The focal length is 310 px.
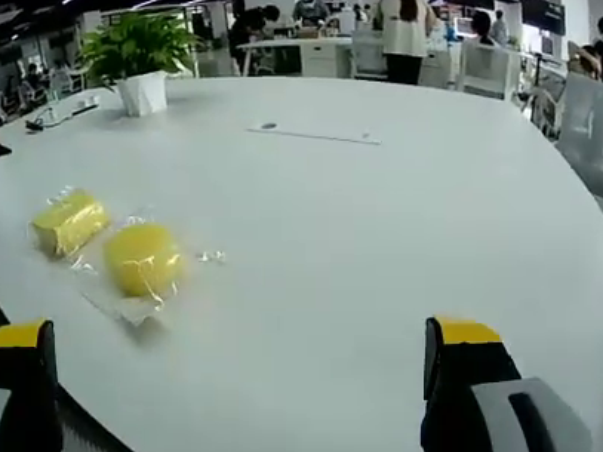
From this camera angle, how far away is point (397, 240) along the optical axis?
0.341 metres

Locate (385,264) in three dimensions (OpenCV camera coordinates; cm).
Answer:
(8.7, 4.0, 31.2)

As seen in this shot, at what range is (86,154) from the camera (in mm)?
584

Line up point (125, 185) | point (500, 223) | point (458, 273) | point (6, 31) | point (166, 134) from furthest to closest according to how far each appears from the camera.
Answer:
1. point (6, 31)
2. point (166, 134)
3. point (125, 185)
4. point (500, 223)
5. point (458, 273)

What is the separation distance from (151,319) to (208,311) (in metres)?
0.053

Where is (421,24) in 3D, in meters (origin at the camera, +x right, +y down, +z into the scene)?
(1.107, -1.617, 2.100)

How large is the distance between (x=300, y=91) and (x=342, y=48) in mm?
2408

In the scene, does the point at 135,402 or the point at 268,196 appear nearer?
the point at 135,402

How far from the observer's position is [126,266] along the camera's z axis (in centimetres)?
25.6

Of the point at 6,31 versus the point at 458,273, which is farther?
the point at 6,31

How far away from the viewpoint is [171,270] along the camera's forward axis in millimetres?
276

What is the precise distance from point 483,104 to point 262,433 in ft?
3.346

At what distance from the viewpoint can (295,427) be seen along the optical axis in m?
0.184

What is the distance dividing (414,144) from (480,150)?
14.5 cm

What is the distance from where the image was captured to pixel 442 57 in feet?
8.031

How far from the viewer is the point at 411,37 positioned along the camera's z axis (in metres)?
2.154

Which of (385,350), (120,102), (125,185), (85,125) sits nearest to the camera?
(385,350)

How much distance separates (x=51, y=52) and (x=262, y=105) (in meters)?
6.800

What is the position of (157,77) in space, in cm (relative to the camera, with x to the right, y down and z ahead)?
(-40.7, -42.8, 76.1)

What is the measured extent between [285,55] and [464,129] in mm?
3837

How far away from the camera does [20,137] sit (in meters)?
0.798

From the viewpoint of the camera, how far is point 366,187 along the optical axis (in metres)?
0.435
